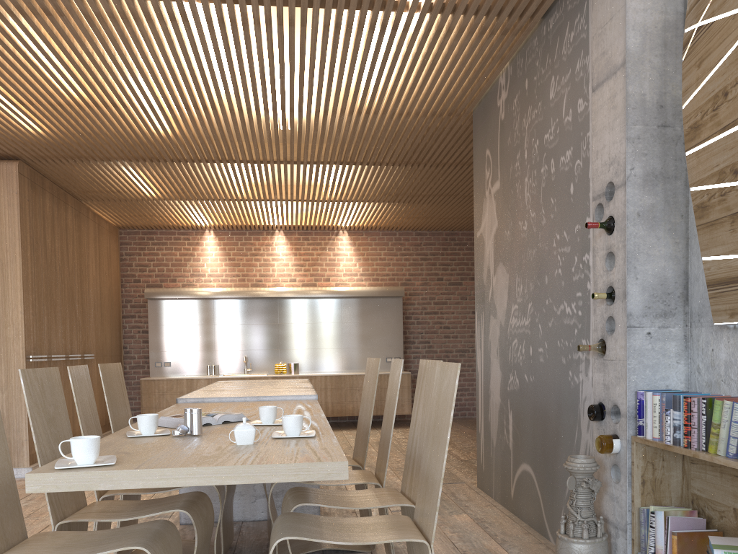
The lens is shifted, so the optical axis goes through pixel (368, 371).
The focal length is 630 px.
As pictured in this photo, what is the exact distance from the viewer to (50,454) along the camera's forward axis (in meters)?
2.76

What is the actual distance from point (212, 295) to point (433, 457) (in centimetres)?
802

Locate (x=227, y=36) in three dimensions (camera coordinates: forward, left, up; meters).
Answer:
(4.04, 0.91, 2.15)

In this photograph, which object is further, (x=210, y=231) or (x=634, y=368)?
(x=210, y=231)

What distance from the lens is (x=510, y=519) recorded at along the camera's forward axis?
4558mm

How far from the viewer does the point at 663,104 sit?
9.92 ft

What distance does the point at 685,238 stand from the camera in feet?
10.0

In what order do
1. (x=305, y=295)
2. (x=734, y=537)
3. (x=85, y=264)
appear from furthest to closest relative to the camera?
(x=305, y=295)
(x=85, y=264)
(x=734, y=537)

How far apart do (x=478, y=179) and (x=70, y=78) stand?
3.25 metres

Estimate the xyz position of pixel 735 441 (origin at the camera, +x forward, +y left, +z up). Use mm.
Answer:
(2395, -1389, -263)

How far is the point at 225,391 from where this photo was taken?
5219mm

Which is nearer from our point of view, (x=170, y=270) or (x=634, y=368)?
(x=634, y=368)

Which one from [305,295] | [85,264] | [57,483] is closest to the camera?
[57,483]

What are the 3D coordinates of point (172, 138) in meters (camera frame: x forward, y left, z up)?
(6.00, 1.86, 2.22)

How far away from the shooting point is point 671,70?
3.02m

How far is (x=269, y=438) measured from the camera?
264 centimetres

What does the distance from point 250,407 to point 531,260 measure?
2096mm

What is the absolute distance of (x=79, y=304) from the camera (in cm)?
815

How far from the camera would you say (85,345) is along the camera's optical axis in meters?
8.34

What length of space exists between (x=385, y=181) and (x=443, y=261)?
3.46 meters

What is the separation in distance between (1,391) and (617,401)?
5.94m

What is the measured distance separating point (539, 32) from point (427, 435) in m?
2.90

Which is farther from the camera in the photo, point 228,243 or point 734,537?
point 228,243
